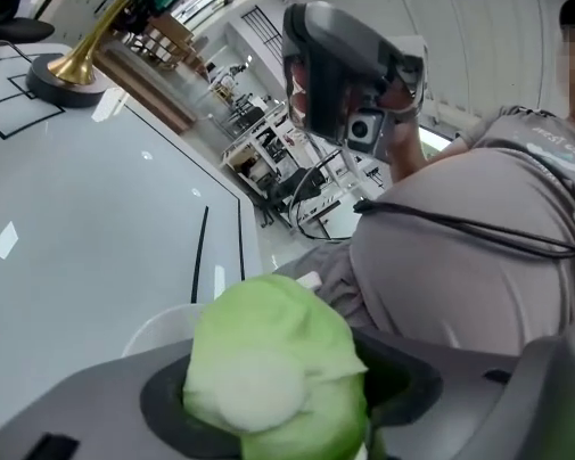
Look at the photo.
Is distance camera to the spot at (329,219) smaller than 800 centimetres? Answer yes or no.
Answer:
Yes
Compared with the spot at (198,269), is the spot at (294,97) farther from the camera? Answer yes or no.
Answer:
No
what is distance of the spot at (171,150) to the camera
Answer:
27.0 centimetres
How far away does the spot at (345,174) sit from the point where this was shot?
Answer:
355.2 centimetres
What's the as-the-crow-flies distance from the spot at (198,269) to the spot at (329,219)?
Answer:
424.9 centimetres
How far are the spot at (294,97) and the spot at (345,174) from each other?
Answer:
377.9 centimetres
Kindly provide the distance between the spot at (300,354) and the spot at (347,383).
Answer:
3.1 centimetres
